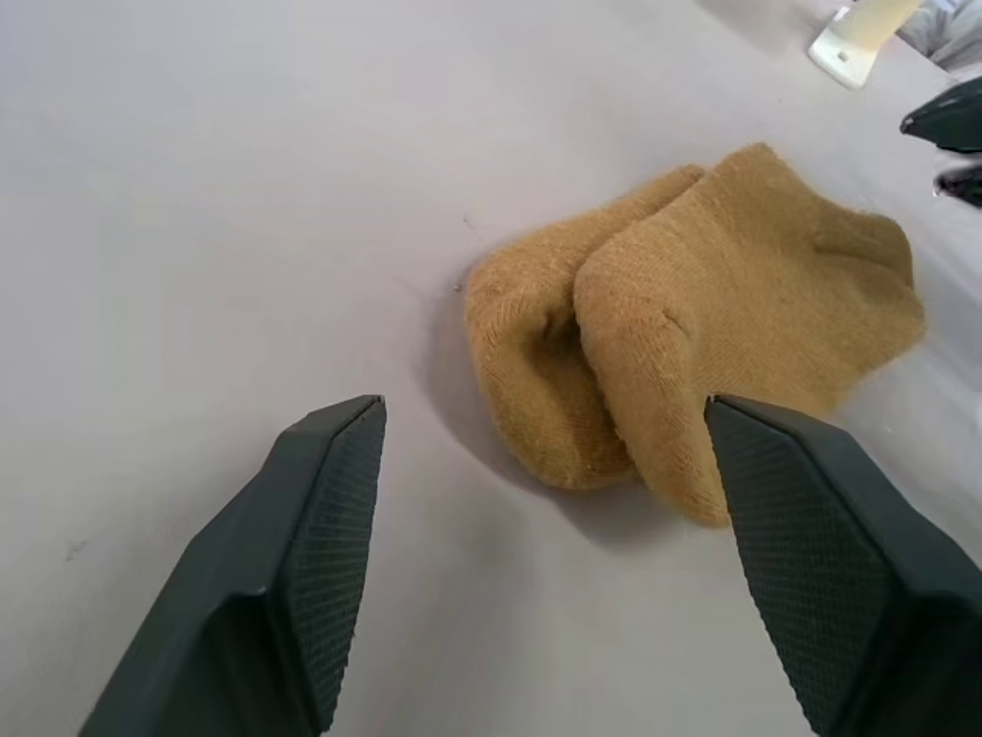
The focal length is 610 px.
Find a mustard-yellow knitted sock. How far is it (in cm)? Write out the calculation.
Position in the image: (758, 290)
Edges: (643, 220), (826, 411)
Span in the image = sqrt((826 - 643)^2 + (411 - 220)^2) = 265 px
True span: about 7.6 cm
Depth = focal length * true span / span in the image = 610 * 7.6 / 265 = 17.5 cm
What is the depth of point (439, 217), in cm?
15.7
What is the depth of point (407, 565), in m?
0.105
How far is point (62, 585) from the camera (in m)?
0.086
